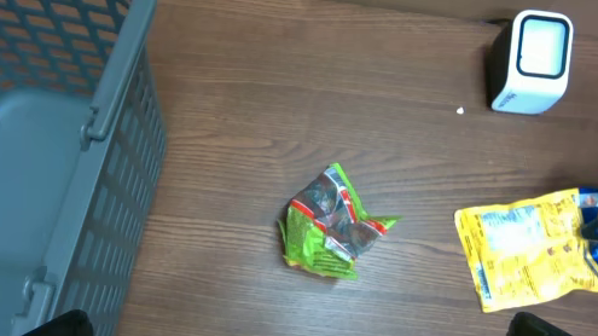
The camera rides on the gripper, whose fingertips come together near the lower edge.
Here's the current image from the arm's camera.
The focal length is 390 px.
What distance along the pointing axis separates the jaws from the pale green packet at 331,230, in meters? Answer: 0.345 m.
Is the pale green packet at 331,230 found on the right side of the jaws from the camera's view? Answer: yes
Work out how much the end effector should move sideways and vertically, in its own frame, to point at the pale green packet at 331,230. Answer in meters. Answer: Right 0.045 m, then down 0.180 m.
